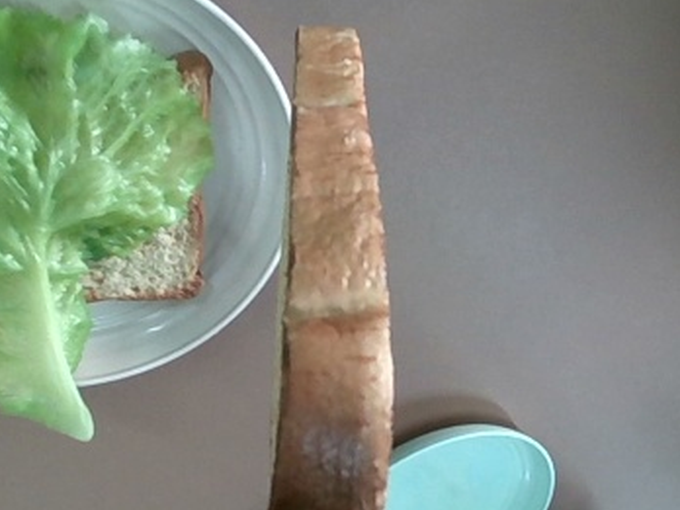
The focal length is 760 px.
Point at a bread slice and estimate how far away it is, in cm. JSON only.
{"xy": [335, 399], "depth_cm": 11.5}
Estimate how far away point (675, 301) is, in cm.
55.3
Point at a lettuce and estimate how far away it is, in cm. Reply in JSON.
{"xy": [49, 141], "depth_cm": 27.5}
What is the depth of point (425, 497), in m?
0.56
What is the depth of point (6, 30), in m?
0.26
